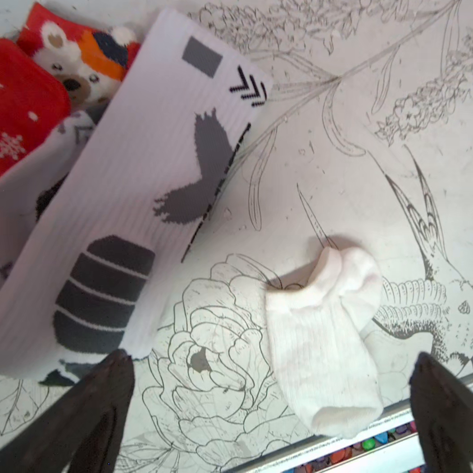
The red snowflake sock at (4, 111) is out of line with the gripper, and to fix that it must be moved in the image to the right.
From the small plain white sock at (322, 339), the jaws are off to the left as seen in the photo.
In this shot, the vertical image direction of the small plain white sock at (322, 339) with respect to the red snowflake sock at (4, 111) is down.
